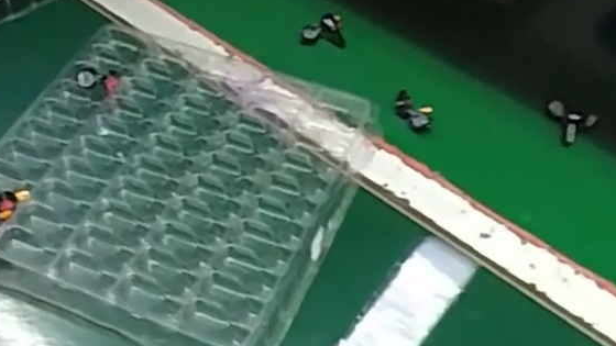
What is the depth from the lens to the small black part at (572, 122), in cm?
61.8
